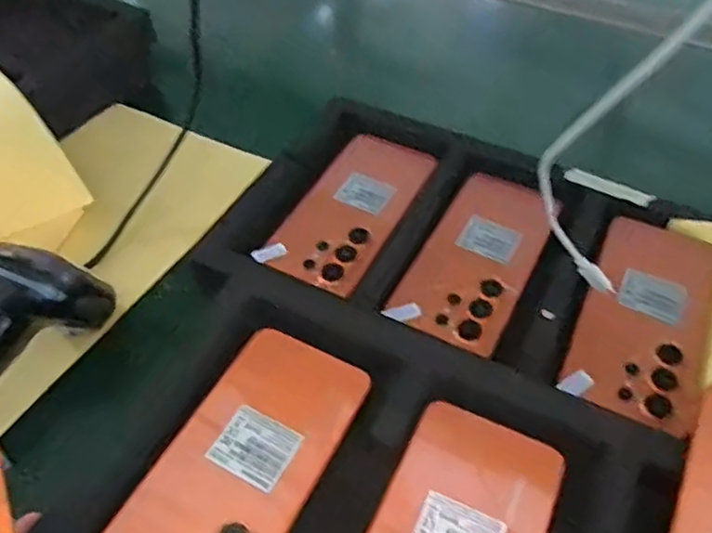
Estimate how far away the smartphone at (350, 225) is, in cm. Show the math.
Opposite edges: (391, 141), (298, 279)
True size across the line of sight ≈ 13.1 cm
Size in the image = sqrt((391 - 298)^2 + (279 - 141)^2) = 166 px
Focal length ≈ 630 px
Distance from the camera = focal length * true size / size in the image = 630 * 13.1 / 166 = 49.7 cm
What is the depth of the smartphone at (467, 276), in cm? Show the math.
Opposite edges: (511, 182), (436, 337)
True size across the line of sight ≈ 12.7 cm
Size in the image = sqrt((511 - 436)^2 + (337 - 182)^2) = 172 px
Distance from the camera = focal length * true size / size in the image = 630 * 12.7 / 172 = 46.5 cm
